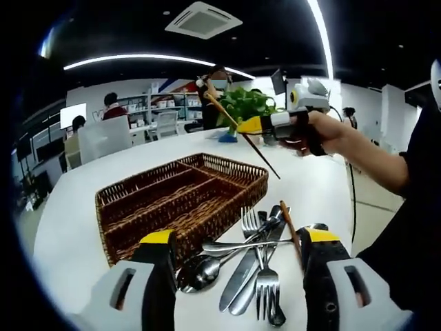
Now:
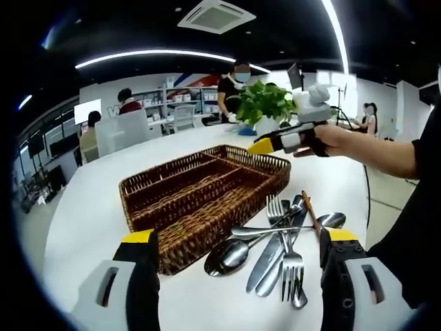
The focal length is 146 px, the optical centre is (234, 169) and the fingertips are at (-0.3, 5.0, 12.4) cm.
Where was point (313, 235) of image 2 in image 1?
[291, 249]
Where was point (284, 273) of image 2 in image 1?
[259, 291]
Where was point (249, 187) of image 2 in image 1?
[223, 198]
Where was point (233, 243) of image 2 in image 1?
[204, 259]
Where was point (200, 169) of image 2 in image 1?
[174, 180]
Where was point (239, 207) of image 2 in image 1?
[209, 222]
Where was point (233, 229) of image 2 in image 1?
[204, 244]
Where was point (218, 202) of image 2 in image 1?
[191, 215]
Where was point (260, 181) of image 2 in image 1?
[234, 192]
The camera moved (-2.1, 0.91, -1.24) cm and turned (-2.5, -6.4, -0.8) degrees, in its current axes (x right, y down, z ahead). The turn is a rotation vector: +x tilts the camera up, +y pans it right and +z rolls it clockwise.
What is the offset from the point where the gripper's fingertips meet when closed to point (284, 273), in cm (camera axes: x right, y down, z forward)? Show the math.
Match in image 1: (259, 291)
Lens distortion: too large to triangulate
Depth by eye ≈ 13.2 cm
Right of the camera ≈ 6.0 cm
Down from the camera ≈ 12.2 cm
From the fingertips = (right, down, depth) - fingertips = (6.0, 12.2, 13.2) - (-0.3, 5.0, 12.4) = (6.3, 7.2, 0.8) cm
Between the fingers? no
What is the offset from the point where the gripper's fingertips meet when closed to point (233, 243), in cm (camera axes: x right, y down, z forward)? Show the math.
Match in image 1: (204, 259)
Lens distortion: too large to triangulate
Depth by eye ≈ 18.1 cm
Right of the camera ≈ -0.1 cm
Down from the camera ≈ 10.0 cm
From the fingertips = (right, down, depth) - fingertips = (-0.1, 10.0, 18.1) - (-0.3, 5.0, 12.4) = (0.2, 5.0, 5.7) cm
Between the fingers? no
